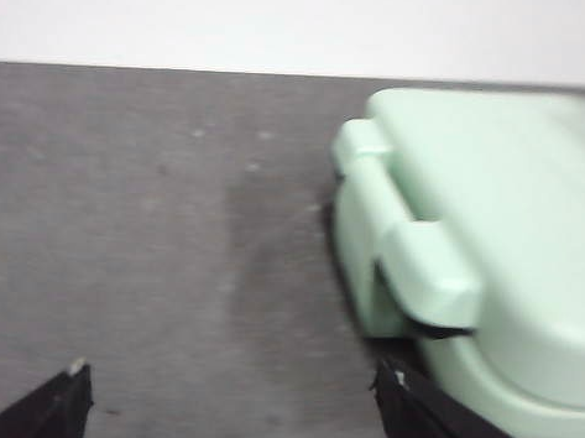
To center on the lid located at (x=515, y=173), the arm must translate right.
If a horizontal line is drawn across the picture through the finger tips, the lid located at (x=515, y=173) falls above it.
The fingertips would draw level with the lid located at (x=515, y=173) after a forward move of 7 inches.
